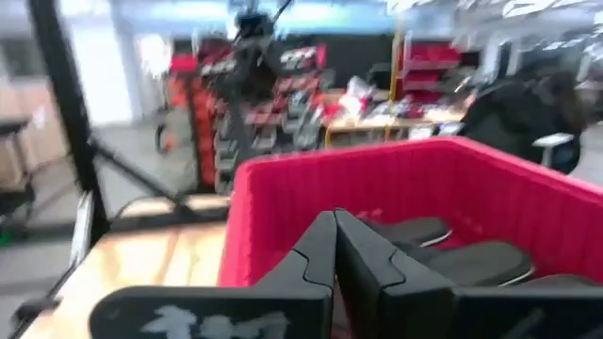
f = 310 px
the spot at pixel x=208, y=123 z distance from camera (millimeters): 2612
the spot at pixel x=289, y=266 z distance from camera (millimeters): 65
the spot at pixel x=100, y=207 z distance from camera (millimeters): 710
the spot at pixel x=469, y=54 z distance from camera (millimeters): 4561
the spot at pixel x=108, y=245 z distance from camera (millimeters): 688
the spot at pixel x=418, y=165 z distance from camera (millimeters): 599
